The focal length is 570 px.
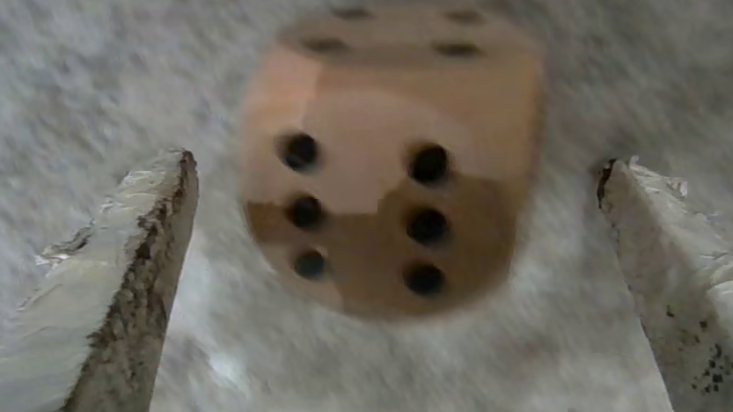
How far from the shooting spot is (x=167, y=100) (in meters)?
0.152

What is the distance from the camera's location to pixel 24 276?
199 millimetres

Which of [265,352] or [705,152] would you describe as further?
[265,352]

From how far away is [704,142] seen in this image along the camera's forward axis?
122mm

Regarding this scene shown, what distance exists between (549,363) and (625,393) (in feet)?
0.070

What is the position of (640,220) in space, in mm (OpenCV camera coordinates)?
(52, 3, 110)

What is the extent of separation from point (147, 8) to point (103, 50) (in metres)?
0.019

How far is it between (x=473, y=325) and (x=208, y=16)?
10.7cm

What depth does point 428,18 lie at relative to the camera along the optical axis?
119 mm

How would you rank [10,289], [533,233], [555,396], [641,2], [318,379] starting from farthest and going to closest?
[10,289]
[318,379]
[555,396]
[533,233]
[641,2]

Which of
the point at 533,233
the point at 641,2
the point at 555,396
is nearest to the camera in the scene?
the point at 641,2

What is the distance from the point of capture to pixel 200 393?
20.1 centimetres

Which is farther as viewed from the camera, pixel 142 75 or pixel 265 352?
pixel 265 352

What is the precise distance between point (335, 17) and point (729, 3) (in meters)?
0.078

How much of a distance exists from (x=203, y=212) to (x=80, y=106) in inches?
1.82

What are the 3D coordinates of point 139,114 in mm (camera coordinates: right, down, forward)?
(-64, -26, 156)

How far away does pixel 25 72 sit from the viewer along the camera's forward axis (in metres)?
0.160

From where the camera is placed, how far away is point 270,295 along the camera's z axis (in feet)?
0.564

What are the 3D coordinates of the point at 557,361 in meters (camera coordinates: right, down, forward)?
(0.052, 0.043, 0.156)

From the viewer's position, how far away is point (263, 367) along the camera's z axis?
0.613ft

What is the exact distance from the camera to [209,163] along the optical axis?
0.157m

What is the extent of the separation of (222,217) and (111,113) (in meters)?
0.043
